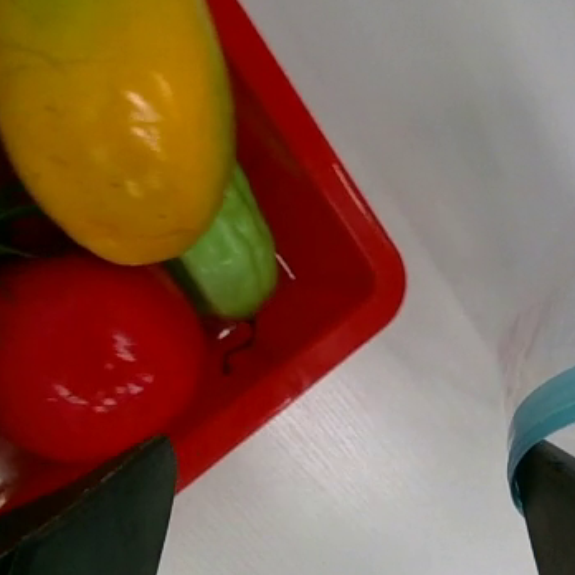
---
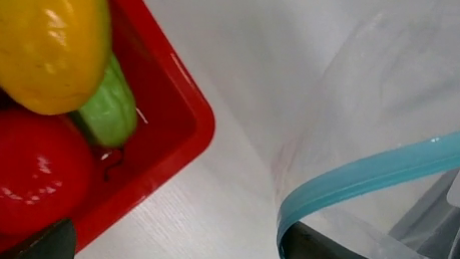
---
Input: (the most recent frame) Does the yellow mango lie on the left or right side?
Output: Left.
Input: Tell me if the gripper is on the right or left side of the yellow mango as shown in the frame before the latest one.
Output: Right.
